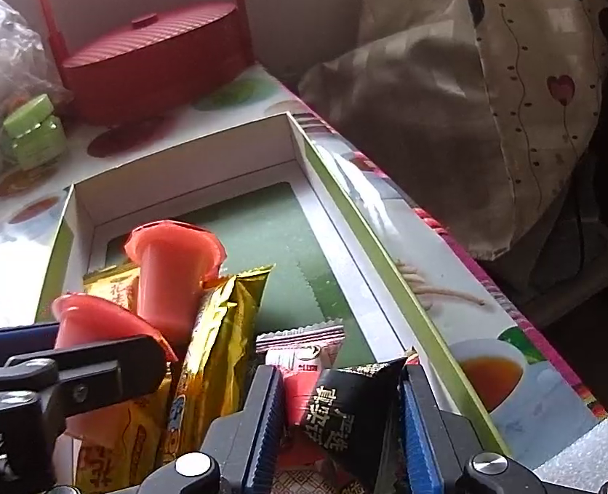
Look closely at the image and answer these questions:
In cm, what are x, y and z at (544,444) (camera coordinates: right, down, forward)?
(8.3, 6.9, 12.8)

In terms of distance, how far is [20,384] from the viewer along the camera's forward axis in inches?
3.23

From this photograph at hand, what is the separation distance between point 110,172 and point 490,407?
244 mm

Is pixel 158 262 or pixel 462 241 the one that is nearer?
pixel 158 262

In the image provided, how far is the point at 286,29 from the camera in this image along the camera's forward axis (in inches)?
24.89

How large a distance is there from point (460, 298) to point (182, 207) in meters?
0.175

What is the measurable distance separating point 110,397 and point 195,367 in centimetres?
3.7

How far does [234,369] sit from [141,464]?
0.154 feet

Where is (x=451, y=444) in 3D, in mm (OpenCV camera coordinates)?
(29, 40, 81)

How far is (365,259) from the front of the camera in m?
0.200

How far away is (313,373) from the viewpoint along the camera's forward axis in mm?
111

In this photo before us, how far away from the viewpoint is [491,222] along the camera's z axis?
0.519m

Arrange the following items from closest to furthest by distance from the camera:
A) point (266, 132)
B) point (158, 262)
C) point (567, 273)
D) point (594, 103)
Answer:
point (158, 262), point (266, 132), point (594, 103), point (567, 273)

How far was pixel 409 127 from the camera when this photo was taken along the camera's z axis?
0.558 metres

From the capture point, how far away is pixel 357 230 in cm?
18.3

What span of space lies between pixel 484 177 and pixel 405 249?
1.182 feet

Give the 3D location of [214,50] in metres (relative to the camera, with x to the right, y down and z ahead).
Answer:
(-0.094, -0.203, 0.426)

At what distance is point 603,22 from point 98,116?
60.6 centimetres

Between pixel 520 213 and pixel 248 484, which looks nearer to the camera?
pixel 248 484

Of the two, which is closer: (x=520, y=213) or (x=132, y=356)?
(x=132, y=356)

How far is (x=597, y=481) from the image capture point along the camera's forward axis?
0.104 m

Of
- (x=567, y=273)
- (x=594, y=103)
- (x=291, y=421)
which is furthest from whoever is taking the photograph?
(x=567, y=273)

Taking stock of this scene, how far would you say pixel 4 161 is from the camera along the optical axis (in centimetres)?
40.7
